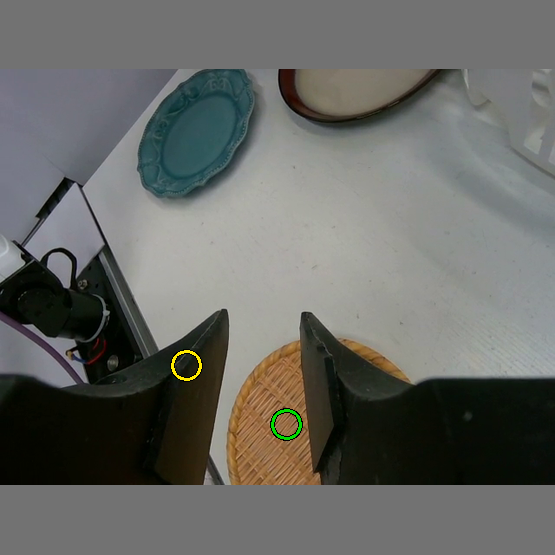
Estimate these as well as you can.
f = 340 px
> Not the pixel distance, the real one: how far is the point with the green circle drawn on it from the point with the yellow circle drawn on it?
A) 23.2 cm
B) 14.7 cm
A) 23.2 cm
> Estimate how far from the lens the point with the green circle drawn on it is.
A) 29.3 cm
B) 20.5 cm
A) 29.3 cm
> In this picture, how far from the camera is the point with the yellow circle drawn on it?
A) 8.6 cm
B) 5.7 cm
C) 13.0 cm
A) 8.6 cm
